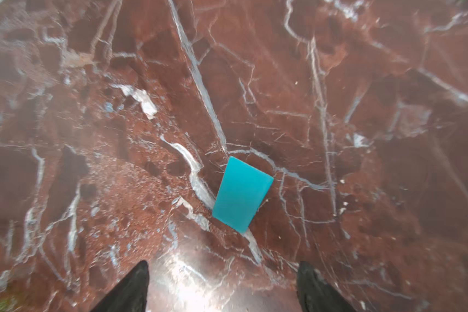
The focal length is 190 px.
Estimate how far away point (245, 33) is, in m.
0.171
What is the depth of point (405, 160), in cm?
13.8
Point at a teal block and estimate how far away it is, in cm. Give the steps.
Pixel: (241, 194)
Opposite edges: (220, 185), (259, 206)
Size in pixels = √((259 − 220)² + (206 − 185)²) = 44 px
Real size ≈ 2.9 cm
Depth = focal length × real size ÷ size in pixels = 190 × 2.9 ÷ 44 = 12.5 cm
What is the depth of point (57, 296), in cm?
15.6
